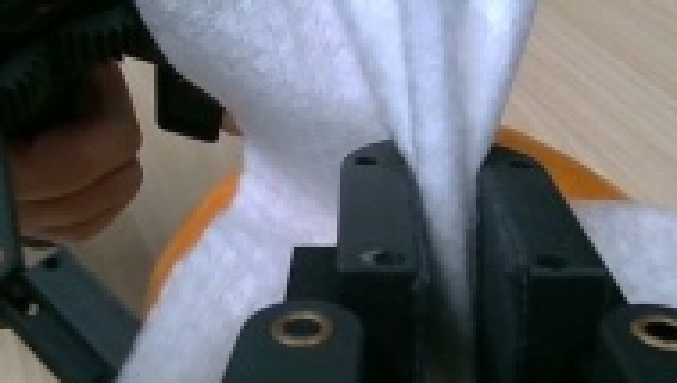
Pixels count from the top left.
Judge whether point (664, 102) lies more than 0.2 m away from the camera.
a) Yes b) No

a)

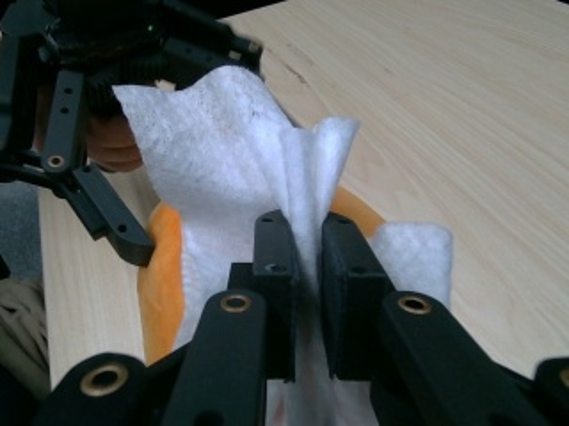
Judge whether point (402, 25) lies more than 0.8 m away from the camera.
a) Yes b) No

b)

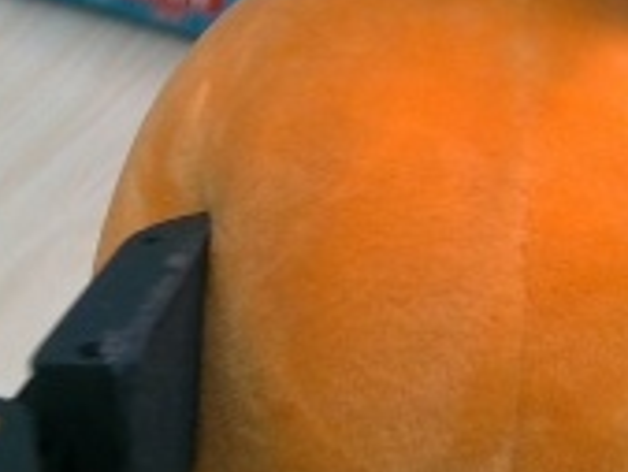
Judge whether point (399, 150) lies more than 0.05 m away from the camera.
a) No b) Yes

b)

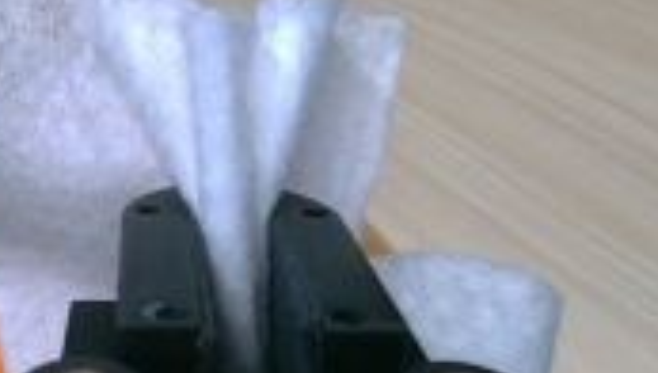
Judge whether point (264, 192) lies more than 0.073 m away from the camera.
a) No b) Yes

b)

